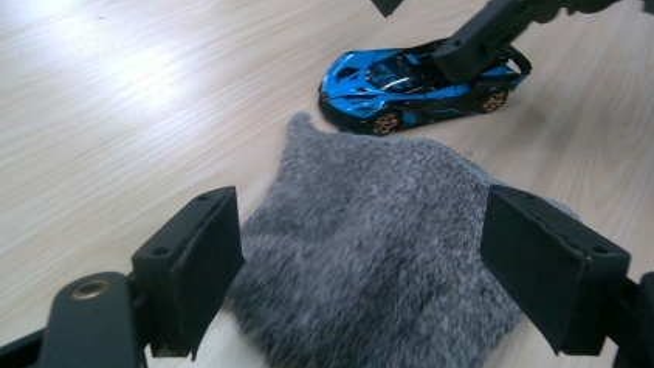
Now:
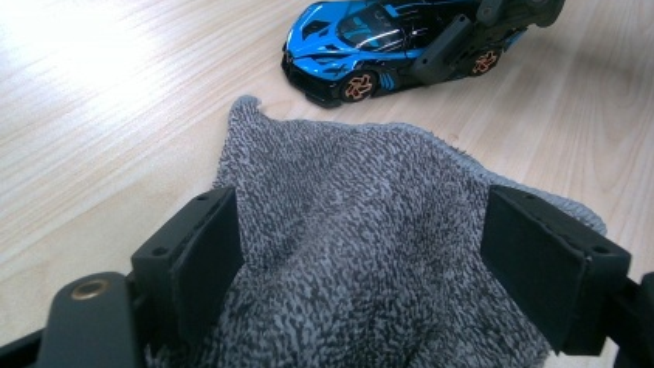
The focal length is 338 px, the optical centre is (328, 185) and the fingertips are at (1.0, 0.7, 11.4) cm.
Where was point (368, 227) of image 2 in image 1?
[396, 208]
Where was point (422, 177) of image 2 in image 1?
[439, 178]
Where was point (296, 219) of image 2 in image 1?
[340, 207]
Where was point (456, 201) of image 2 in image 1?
[465, 198]
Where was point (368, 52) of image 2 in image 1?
[393, 93]
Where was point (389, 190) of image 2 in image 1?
[414, 184]
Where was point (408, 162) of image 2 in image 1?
[429, 166]
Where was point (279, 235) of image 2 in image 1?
[327, 217]
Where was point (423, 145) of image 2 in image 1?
[441, 154]
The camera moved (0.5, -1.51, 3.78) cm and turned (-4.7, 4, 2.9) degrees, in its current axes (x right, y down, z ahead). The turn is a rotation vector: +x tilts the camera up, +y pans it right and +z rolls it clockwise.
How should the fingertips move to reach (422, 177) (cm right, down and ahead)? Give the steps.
Match in image 1: (439, 178)
Lens distortion: small
Corrected for the turn = (439, 178) rotated by (4.7, -4, -2.9) degrees = (413, 146)
Shift in y = 146 - 177 = -31 px
Pixels from centre = 146 - 185 = -39 px
Depth = (focal length × move down - pixels from centre × move ahead) / shift = (338 × (-1.51) - (-39) × 3.78) / (-31) = (-510.38 - (-147.42)) / (-31) = -362.96 / (-31) = 11.7 cm
Right of the camera = (x - centre x) × depth / focal length = (422 - 328) × 11.7 / 338 = 3.3 cm
Down from the camera = (y - centre y) × depth / focal length = (177 - 185) × 11.7 / 338 = -0.3 cm
From the fingertips = (right, down, depth) - fingertips = (3.3, -0.3, 11.7) - (1.0, 0.7, 11.4) = (2.3, -1.0, 0.3) cm
Between the fingers? maybe
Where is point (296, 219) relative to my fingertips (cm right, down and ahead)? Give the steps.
Match in image 1: (340, 207)
Lens distortion: small
Corrected for the turn = (340, 207) rotated by (4.7, -4, -2.9) degrees = (317, 179)
Shift in y = 179 - 219 = -40 px
Pixels from centre = 179 - 185 = -6 px
Depth = (focal length × move down - pixels from centre × move ahead) / shift = (338 × (-1.51) - (-6) × 3.78) / (-40) = (-510.38 - (-22.68)) / (-40) = -487.7 / (-40) = 12.2 cm
Right of the camera = (x - centre x) × depth / focal length = (296 - 328) × 12.2 / 338 = -1.2 cm
Down from the camera = (y - centre y) × depth / focal length = (219 - 185) × 12.2 / 338 = 1.2 cm
From the fingertips = (right, down, depth) - fingertips = (-1.2, 1.2, 12.2) - (1.0, 0.7, 11.4) = (-2.2, 0.5, 0.8) cm
Between the fingers? maybe
